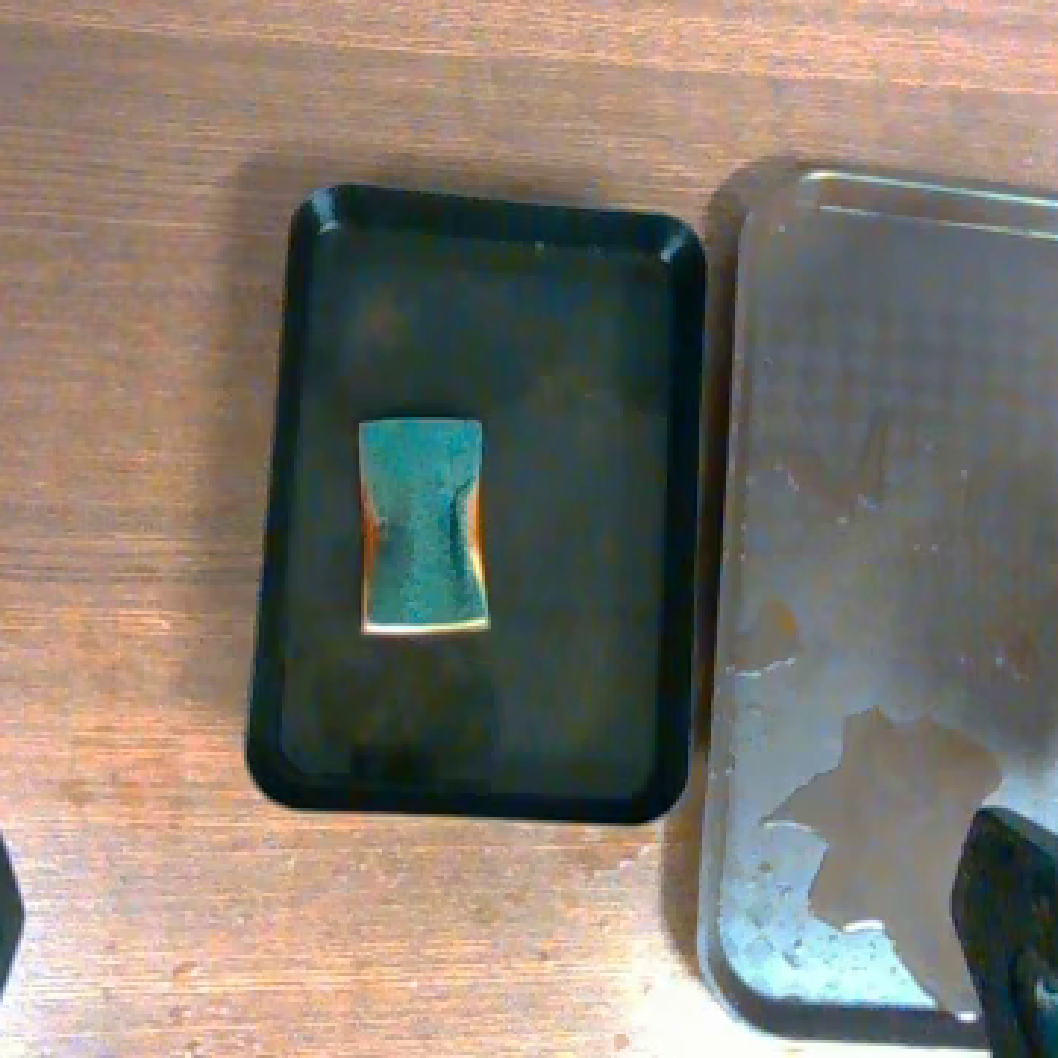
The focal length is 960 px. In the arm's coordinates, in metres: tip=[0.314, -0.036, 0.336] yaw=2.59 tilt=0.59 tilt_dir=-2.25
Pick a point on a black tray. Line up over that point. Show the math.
Black tray: pixel (501, 312)
Going straight down, the gripper lands at: (428, 701)
Gap right in the picture ≈ 0.032 m
Gap up in the picture ≈ 0.185 m
Picture right, in the arm's axes = (cos(yaw), sin(yaw)) = (cos(2.59), sin(2.59)) = (-0.852, 0.524)
Picture up, in the arm's axes = (-sin(yaw), cos(yaw)) = (-0.524, -0.852)
Move = gap right × picture right + gap up × picture up = 0.032 × (-0.852, 0.524) + 0.185 × (-0.524, -0.852) = (-0.124, -0.141) m
Goal = tip + move = (0.314, -0.036) + (-0.124, -0.141) = (0.190, -0.177) m
Distance to move = √((-0.124)² + (-0.141)²) = 0.188 m
Lined up already (within 0.02 m)? 0.188 ≥ 0.02, so no
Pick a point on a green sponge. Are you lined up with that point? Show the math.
Green sponge: pixel (421, 454)
Going straight down, the gripper lands at: (428, 701)
Gap right in the picture ≈ -0.005 m
Gap up in the picture ≈ 0.110 m
Picture right, in the arm's axes = (cos(yaw), sin(yaw)) = (cos(2.59), sin(2.59)) = (-0.852, 0.524)
Picture up, in the arm's axes = (-sin(yaw), cos(yaw)) = (-0.524, -0.852)
Move = gap right × picture right + gap up × picture up = -0.005 × (-0.852, 0.524) + 0.110 × (-0.524, -0.852) = (-0.053, -0.096) m
Goal = tip + move = (0.314, -0.036) + (-0.053, -0.096) = (0.261, -0.132) m
Distance to move = √((-0.053)² + (-0.096)²) = 0.110 m
Lined up (within 0.02 m)? 0.110 ≥ 0.02, so no
